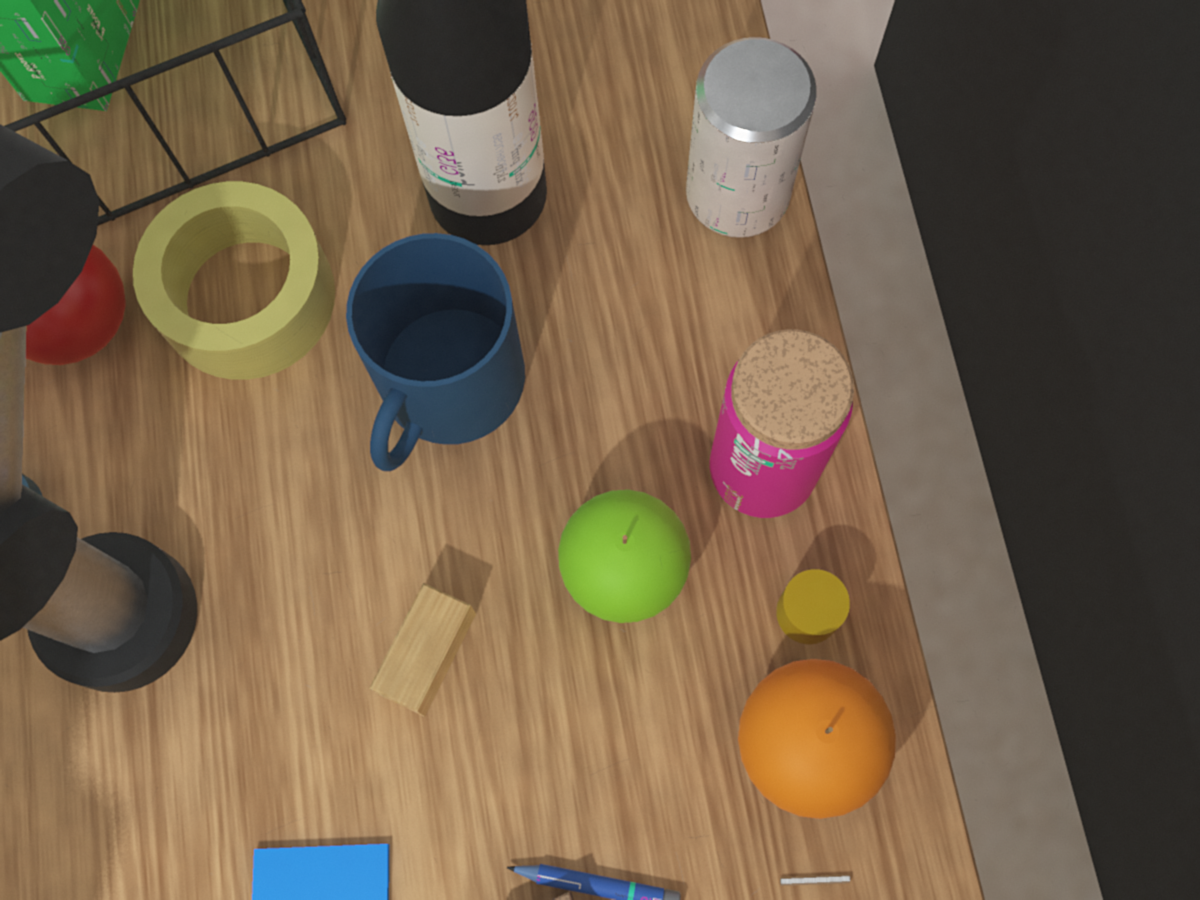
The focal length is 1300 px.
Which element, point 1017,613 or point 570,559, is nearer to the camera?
point 570,559

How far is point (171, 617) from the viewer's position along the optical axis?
717mm

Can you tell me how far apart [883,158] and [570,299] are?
2.854ft

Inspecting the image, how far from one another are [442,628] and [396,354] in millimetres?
178

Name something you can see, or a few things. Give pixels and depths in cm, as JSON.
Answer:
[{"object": "block", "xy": [423, 649], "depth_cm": 71.3}]

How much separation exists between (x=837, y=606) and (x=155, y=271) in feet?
1.44

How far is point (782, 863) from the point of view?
0.71 metres

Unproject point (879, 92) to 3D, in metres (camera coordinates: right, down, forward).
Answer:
(0.340, -0.435, 1.585)

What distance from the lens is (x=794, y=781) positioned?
656 mm

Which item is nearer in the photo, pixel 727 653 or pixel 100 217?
pixel 727 653

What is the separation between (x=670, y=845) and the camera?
0.71 m

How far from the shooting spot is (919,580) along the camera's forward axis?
1.41m

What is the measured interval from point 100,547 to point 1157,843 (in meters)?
0.93

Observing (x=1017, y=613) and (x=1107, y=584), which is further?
(x=1017, y=613)

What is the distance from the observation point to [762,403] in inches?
24.89

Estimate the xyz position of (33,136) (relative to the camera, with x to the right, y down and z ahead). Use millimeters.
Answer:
(-368, -204, 847)

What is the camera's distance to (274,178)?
32.89 inches

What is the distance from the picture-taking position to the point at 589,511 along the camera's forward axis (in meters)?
0.71
